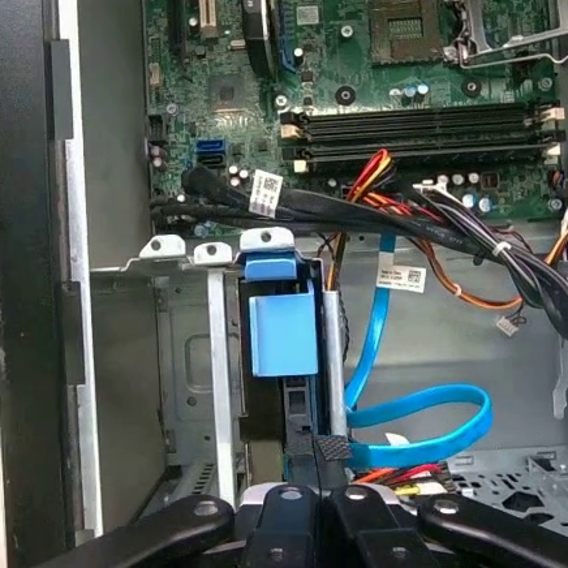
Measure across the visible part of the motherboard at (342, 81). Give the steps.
Physical size ≈ 24.4 cm
Edges: (146, 81), (555, 81)
Size in pixels = 555 − 146 = 409 px
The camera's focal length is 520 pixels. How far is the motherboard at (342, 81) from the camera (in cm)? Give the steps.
Distance = focal length × physical size / size in pixels = 520 × 24.4 / 409 = 31.0 cm
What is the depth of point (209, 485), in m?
0.271
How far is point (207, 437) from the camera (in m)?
0.320
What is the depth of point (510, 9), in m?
0.306
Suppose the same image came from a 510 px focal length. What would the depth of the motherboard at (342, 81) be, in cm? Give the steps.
Distance = focal length × physical size / size in pixels = 510 × 24.4 / 409 = 30.4 cm
